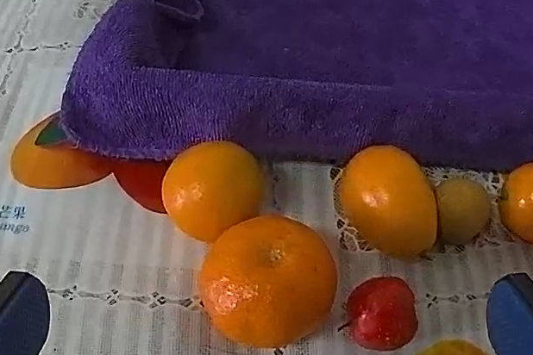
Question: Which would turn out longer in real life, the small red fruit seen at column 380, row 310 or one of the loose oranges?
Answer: The loose oranges.

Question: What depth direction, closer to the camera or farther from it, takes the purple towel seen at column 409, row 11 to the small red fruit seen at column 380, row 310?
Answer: Closer.

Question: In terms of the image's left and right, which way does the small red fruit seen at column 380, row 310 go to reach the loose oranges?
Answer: Left.

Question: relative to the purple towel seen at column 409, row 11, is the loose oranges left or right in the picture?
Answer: Left.

